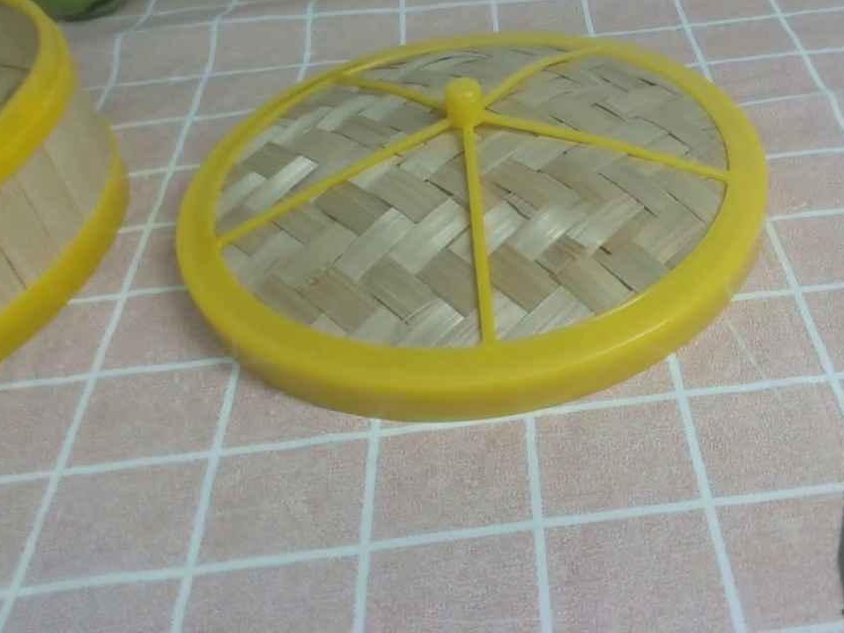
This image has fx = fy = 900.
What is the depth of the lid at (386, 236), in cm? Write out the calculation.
Physical span ≈ 21.4 cm
Endpoints: (181, 259), (763, 194)
Span in the image = √((763 − 181)² + (259 − 194)²) = 586 px
Distance from the camera = focal length × physical span ÷ span in the image = 900 × 21.4 ÷ 586 = 32.9 cm
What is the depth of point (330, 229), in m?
0.327
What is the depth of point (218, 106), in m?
0.449
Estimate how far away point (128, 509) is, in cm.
27.8
